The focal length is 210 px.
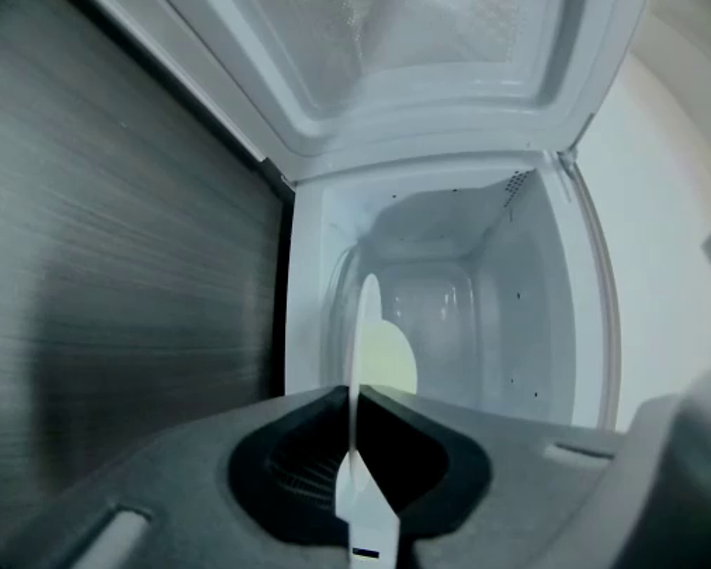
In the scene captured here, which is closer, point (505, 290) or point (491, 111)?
point (491, 111)

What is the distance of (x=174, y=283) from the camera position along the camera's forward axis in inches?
3.55

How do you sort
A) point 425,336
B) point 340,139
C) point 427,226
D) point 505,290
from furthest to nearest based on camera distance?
1. point 425,336
2. point 427,226
3. point 505,290
4. point 340,139

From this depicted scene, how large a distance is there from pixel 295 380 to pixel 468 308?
1.074 ft

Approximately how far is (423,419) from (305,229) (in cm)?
15.1

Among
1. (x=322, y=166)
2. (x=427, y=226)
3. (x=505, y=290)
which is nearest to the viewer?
(x=322, y=166)

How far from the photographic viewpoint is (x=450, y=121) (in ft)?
0.360

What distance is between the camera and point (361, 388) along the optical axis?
0.096 metres

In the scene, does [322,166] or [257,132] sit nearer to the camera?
[257,132]

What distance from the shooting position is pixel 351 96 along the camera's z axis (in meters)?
0.099

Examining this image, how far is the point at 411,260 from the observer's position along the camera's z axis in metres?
0.386

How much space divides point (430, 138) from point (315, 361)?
0.177m

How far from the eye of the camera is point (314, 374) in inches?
5.70

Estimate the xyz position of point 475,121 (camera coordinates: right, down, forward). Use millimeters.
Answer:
(77, -105, 106)

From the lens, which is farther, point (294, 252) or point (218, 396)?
point (294, 252)

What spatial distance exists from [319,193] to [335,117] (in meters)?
0.065

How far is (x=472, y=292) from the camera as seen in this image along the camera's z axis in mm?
355

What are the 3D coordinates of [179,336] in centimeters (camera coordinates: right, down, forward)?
(-9.2, 2.7, 9.0)

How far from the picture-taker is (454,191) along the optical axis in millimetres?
180

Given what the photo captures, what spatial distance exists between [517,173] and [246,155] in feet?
0.688

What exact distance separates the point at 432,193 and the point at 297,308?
0.533 feet

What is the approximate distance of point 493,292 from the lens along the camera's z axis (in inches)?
11.07

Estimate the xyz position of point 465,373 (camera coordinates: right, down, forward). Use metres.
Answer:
(0.197, 0.158, 0.337)
